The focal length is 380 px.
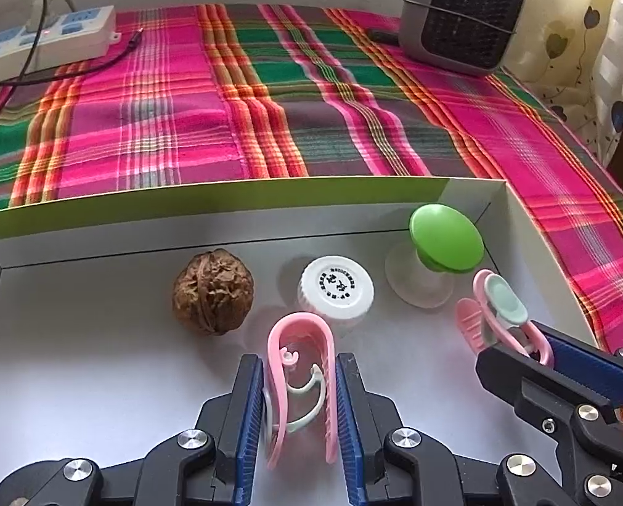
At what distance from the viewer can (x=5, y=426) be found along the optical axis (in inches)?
3.63

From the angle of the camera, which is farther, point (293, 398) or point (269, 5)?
point (269, 5)

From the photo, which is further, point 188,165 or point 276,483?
point 188,165

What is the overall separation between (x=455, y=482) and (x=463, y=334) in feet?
0.289

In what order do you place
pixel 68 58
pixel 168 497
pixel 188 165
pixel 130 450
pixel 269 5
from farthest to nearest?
pixel 269 5
pixel 68 58
pixel 188 165
pixel 130 450
pixel 168 497

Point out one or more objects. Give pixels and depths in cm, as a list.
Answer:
- walnut (214,291): 11.8 cm
- white tray (235,196): 13.6 cm
- black disc (10,498): 4.5 cm
- white cap (335,285): 13.2 cm
- power strip (50,36): 21.9 cm
- small heater (466,11): 27.5 cm

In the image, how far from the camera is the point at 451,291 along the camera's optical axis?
0.163m

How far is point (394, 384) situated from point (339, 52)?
0.938 feet

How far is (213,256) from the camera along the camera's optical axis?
12.7cm

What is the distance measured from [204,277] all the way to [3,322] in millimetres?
91

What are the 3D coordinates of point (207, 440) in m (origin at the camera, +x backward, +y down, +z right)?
(-0.075, 0.041, -0.023)

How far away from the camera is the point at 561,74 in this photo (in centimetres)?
51.9

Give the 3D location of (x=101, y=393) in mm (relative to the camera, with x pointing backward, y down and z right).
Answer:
(-111, 48, -72)

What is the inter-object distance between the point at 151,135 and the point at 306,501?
193 millimetres

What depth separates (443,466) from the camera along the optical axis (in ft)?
0.218

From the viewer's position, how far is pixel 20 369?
0.106 meters

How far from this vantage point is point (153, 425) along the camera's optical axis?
109 millimetres

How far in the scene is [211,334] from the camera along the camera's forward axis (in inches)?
4.98
